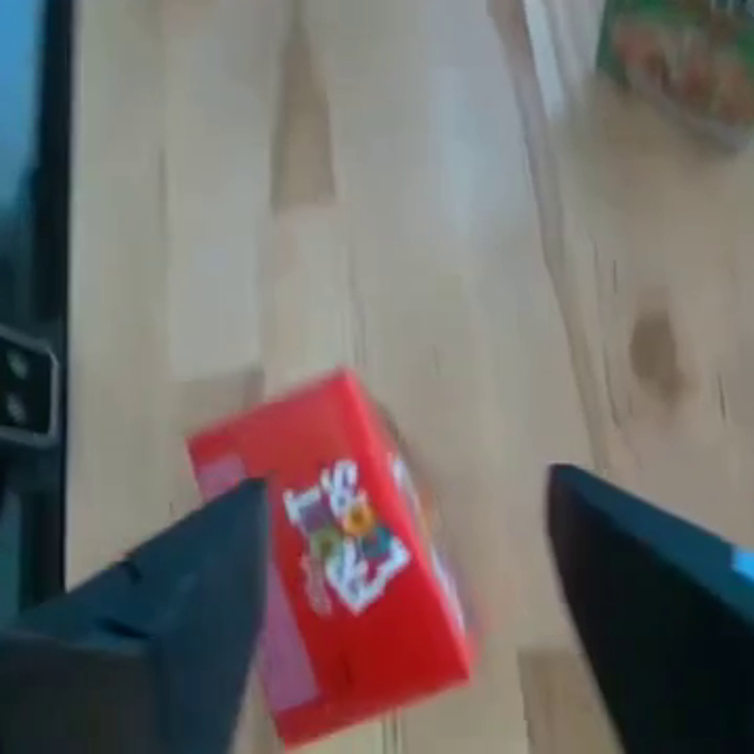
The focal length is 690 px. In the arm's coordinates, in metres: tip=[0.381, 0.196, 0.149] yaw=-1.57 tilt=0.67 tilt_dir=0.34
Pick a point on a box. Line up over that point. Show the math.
Box: at (361, 625)
Spot straight below the gripper: (486, 537)
Gap right in the picture ≈ -0.017 m
Gap up in the picture ≈ -0.023 m
Picture right, in the arm's axes = (cos(yaw), sin(yaw)) = (cos(-1.57), sin(-1.57)) = (0.001, -1.000)
Picture up, in the arm's axes = (-sin(yaw), cos(yaw)) = (1.000, 0.001)
Move = gap right × picture right + gap up × picture up = -0.017 × (0.001, -1.000) + (-0.023) × (1.000, 0.001) = (-0.023, 0.017) m
New position = tip + move = (0.381, 0.196) + (-0.023, 0.017) = (0.358, 0.213) m
Length of the move = √((-0.023)² + 0.017²) = 0.029 m
Lined up already (within 0.02 m)? 0.029 ≥ 0.02, so no
